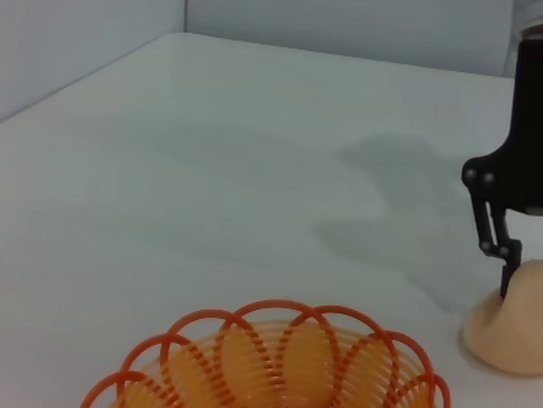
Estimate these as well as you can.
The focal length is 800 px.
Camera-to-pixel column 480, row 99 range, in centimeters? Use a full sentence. Seen from the camera, pixel column 480, row 99 lies at a depth of 83.5 centimetres.
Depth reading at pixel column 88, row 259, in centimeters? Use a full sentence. The distance from the camera to pixel column 88, row 259 is 49.2 centimetres.
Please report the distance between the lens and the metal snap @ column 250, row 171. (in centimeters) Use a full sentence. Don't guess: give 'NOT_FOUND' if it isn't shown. NOT_FOUND
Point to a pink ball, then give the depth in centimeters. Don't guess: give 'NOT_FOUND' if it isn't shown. NOT_FOUND
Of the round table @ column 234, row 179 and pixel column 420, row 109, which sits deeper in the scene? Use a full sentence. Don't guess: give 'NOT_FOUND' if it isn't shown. NOT_FOUND
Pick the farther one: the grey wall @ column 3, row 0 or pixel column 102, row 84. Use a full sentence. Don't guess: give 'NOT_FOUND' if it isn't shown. Looking at the grey wall @ column 3, row 0 and pixel column 102, row 84, the one further back is pixel column 102, row 84.
